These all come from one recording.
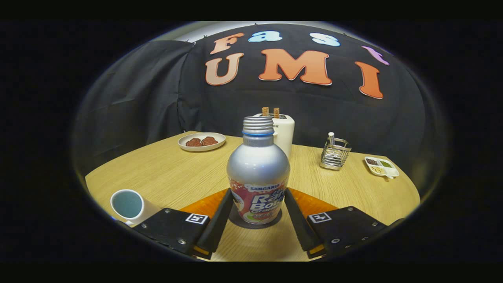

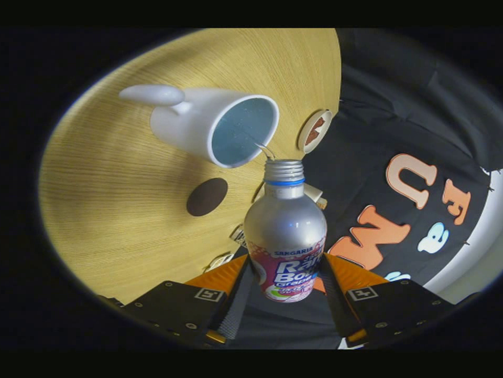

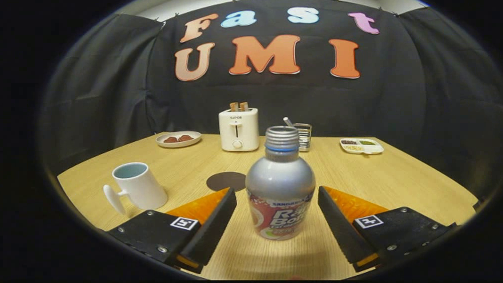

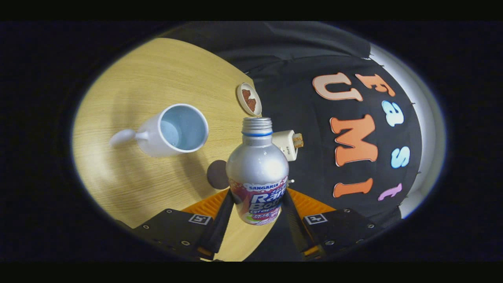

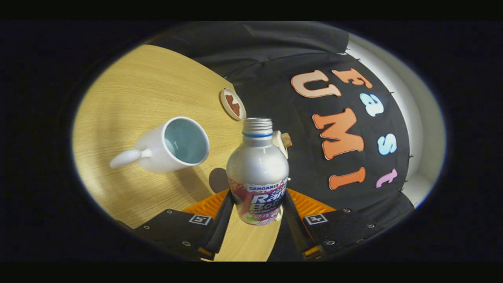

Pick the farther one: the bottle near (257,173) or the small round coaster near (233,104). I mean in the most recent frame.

small round coaster

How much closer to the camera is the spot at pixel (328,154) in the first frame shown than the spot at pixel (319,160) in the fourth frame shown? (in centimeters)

32.4

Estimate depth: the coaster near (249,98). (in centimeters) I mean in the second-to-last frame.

61.9

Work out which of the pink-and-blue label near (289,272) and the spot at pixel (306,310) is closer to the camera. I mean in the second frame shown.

pink-and-blue label near (289,272)

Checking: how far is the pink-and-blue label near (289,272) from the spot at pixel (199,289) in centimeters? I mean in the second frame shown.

6.9

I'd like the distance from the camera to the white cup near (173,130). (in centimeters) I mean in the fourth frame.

20.3

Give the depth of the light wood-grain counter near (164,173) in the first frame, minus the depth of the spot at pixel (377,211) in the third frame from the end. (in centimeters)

22.0

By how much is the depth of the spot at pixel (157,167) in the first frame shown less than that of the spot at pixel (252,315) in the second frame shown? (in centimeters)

39.0

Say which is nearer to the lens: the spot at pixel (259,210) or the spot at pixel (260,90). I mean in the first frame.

spot at pixel (259,210)

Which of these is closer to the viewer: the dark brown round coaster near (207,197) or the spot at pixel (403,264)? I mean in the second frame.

dark brown round coaster near (207,197)

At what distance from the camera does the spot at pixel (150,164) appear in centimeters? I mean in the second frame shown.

19.6

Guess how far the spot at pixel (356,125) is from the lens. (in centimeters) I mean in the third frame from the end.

73.6

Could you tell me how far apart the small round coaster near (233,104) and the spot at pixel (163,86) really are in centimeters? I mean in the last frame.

43.6

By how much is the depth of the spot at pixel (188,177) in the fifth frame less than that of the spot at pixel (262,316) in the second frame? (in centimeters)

44.8

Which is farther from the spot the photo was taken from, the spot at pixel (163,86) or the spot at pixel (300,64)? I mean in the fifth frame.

spot at pixel (300,64)

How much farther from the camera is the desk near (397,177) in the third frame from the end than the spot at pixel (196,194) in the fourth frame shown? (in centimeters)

4.8

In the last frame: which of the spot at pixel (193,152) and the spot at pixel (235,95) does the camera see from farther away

spot at pixel (235,95)

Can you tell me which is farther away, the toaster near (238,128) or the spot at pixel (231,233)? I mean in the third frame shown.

toaster near (238,128)

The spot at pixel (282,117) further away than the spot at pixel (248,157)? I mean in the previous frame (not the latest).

yes

